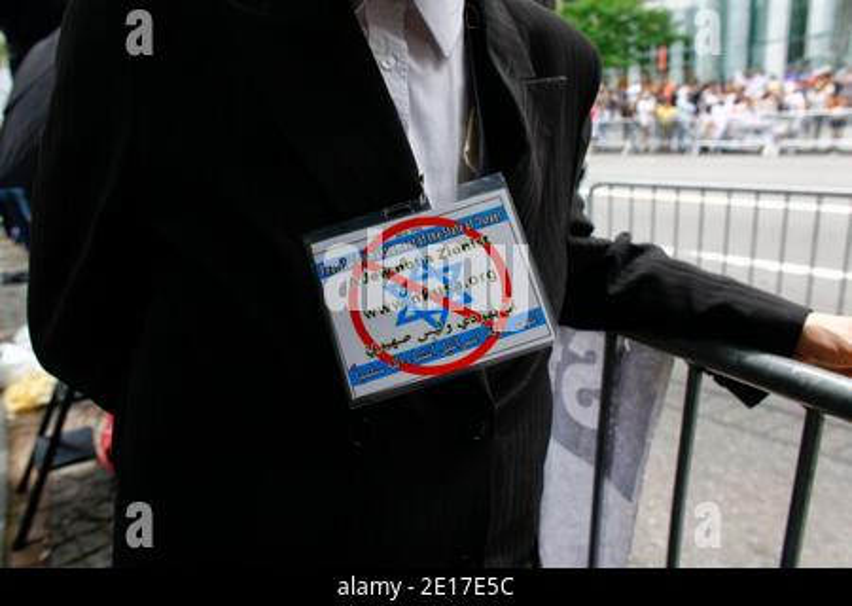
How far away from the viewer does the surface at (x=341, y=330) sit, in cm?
Approximately 90.2 cm
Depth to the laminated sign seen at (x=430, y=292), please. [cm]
Approximately 91.8 cm
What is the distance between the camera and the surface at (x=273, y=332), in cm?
Approximately 91.2 cm
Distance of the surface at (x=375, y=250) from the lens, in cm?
Approximately 89.3 cm
